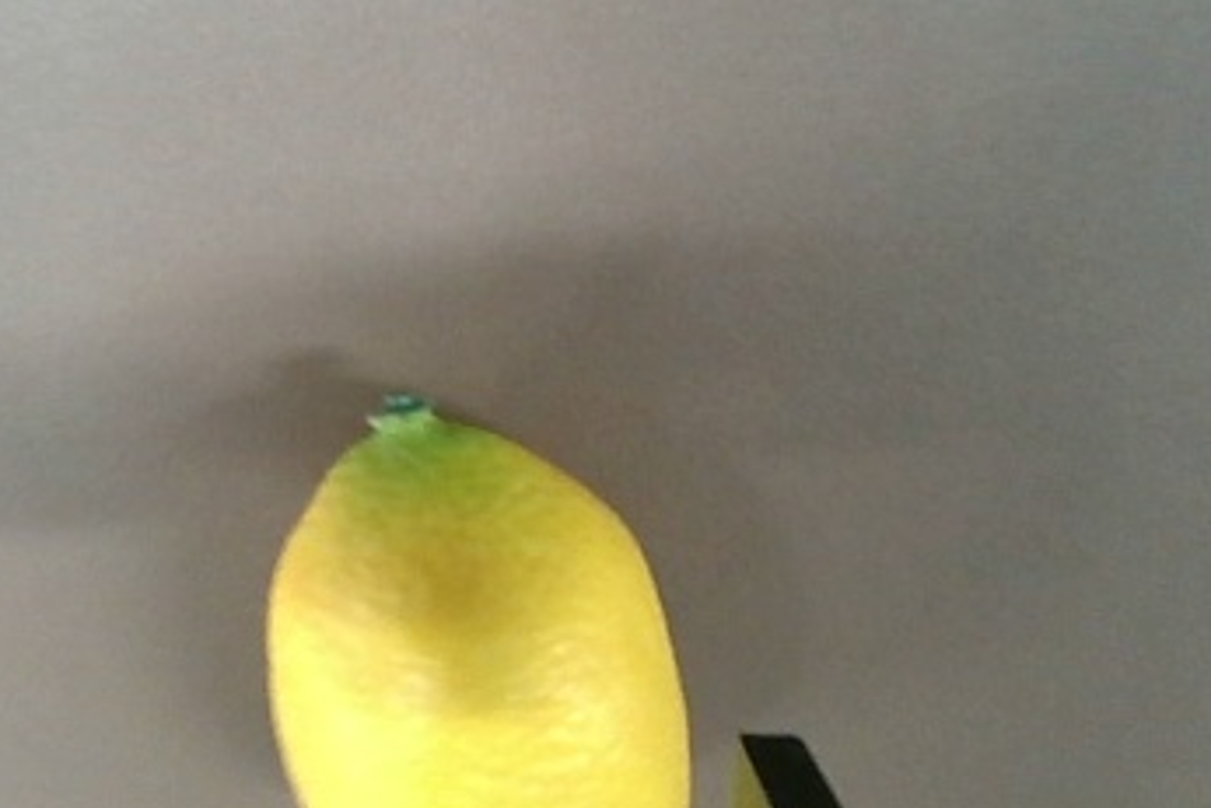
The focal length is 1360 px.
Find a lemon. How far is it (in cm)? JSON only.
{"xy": [474, 683], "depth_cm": 17.8}
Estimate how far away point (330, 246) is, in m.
0.214
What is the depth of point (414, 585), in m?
0.182
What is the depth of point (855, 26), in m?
0.200
